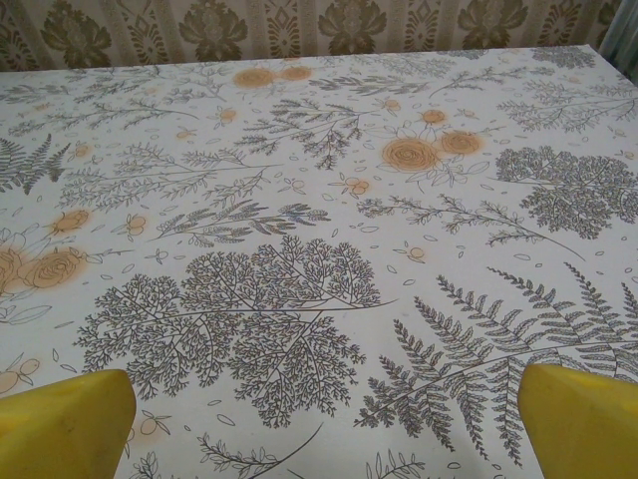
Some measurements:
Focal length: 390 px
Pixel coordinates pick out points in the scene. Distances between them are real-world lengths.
The distance separating the spot at (x=420, y=378) and the spot at (x=35, y=220) is roughly 257 millimeters.
From where the picture was taken, the spot at (x=211, y=261) is about 225 millimeters away.
Of the spot at (x=110, y=276) and the spot at (x=66, y=437), the one sitting further away is the spot at (x=110, y=276).
